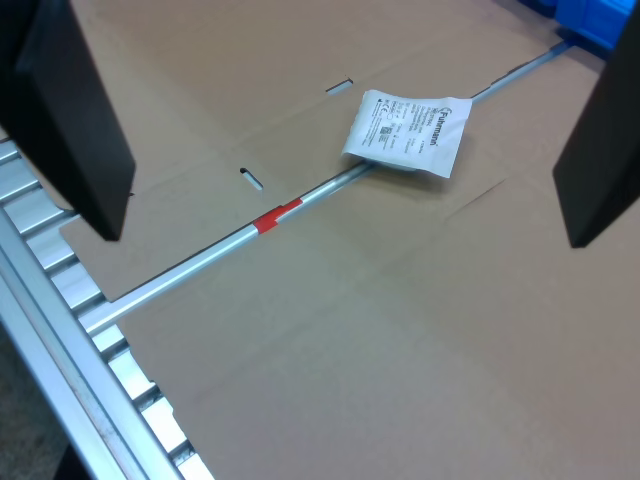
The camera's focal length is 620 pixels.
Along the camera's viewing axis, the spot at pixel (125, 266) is 419 mm out.
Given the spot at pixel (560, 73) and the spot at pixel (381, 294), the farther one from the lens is the spot at pixel (560, 73).
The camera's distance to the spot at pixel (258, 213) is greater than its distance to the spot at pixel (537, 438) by 98 mm.
